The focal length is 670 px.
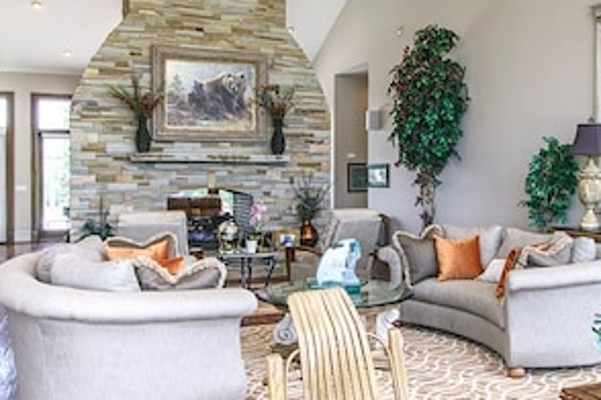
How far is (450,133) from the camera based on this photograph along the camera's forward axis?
8.05 metres

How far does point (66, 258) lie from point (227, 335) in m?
0.91

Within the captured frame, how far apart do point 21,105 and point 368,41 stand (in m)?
6.82

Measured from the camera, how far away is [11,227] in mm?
12991

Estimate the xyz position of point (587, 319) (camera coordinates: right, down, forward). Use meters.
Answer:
(1.84, 0.77, 4.18)

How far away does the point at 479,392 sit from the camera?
3.87 meters

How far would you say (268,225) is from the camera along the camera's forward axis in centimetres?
909

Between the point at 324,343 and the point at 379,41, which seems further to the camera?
the point at 379,41

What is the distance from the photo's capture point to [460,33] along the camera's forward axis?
26.8ft

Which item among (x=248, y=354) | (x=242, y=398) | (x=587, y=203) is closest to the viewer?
(x=242, y=398)

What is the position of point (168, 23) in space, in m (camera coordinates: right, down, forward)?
(-1.60, -2.19, 8.49)

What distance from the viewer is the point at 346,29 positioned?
37.1ft

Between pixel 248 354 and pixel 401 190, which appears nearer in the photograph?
pixel 248 354

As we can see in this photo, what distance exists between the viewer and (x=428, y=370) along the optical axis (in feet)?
14.2

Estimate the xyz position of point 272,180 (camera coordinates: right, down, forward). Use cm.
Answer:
(-34, -26, 906)

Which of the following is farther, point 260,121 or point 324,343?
point 260,121

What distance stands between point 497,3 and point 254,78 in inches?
128

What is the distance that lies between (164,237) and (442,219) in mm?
4515

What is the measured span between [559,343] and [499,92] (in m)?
3.98

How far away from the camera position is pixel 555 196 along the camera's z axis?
6249 millimetres

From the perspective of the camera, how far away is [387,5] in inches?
394

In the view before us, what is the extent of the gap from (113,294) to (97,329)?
0.17m

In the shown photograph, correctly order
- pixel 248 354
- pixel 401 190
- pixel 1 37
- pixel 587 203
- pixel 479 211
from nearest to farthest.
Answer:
1. pixel 248 354
2. pixel 587 203
3. pixel 479 211
4. pixel 401 190
5. pixel 1 37
